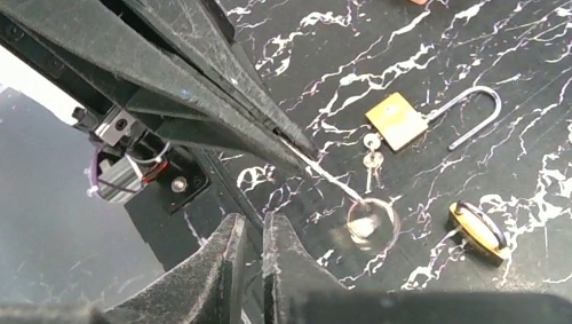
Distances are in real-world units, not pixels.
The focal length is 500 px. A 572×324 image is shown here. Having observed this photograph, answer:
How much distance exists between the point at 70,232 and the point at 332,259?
13.93 inches

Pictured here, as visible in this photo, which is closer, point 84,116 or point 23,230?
point 84,116

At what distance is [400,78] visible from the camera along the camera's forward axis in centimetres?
58.8

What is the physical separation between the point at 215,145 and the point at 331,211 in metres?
0.37

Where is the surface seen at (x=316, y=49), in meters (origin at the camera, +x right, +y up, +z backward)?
(0.038, 0.143, -0.634)

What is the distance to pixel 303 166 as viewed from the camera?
0.18m

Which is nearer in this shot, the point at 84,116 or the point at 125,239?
the point at 84,116

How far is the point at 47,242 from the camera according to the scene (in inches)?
25.83

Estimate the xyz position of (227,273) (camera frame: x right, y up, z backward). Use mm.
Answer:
(-13, -25, -112)

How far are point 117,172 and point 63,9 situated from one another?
0.53 meters

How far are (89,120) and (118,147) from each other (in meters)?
0.06

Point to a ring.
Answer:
(371,223)

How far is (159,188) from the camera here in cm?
63.1

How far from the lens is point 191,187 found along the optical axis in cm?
61.6

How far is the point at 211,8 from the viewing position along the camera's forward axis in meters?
0.21

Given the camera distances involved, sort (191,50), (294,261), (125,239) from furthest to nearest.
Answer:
(125,239), (191,50), (294,261)

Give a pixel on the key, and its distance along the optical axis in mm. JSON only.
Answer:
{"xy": [341, 184], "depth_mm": 555}

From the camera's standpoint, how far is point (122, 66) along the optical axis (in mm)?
160

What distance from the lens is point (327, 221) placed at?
0.56 metres
